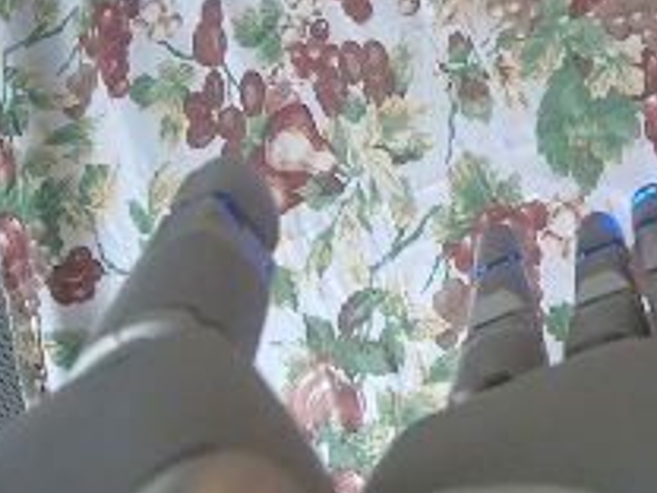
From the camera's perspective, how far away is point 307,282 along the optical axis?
1.978 feet

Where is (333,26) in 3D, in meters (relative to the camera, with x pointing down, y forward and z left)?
(-0.164, 0.591, -0.007)

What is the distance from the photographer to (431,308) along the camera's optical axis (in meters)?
0.542

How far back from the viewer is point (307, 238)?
603mm

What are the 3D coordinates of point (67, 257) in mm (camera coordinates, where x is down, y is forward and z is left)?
(4, 734, 210)

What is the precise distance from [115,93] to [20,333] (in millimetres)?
217

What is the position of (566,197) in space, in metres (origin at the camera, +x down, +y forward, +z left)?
(-0.030, 0.481, -0.167)

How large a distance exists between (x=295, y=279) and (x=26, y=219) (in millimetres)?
276

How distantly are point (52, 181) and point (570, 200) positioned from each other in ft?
1.568

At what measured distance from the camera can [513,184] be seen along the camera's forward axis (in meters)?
0.504

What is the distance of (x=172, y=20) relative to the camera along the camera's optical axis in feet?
2.247

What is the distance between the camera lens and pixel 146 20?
702 millimetres

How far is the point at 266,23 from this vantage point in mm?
628

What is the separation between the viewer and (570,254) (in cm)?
48.0

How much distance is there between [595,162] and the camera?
0.469 m
